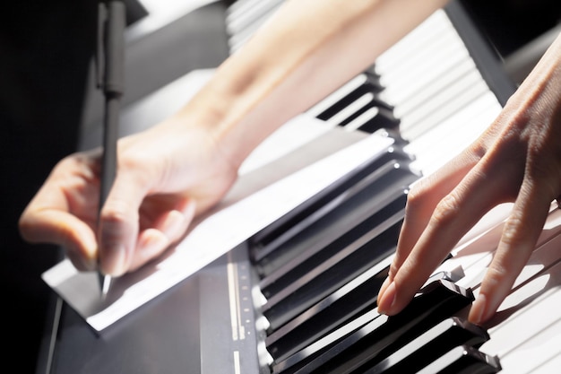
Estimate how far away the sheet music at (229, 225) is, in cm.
69.6
